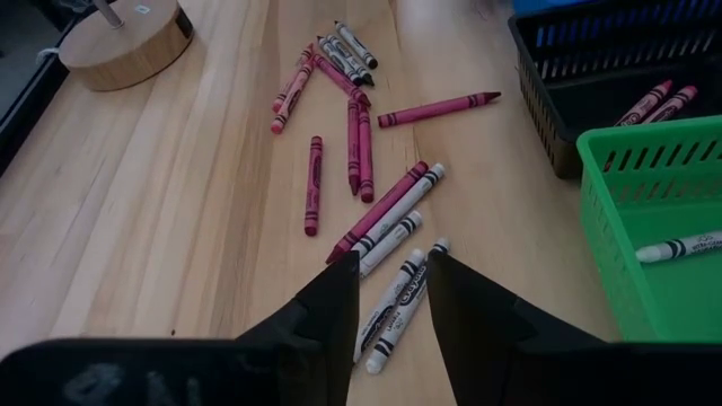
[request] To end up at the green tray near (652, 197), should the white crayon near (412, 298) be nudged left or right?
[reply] right
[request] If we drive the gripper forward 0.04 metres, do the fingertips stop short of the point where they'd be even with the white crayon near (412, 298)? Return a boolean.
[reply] true
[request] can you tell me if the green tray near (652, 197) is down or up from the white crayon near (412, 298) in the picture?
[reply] up
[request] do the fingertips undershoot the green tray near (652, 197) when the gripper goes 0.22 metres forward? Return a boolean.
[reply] false
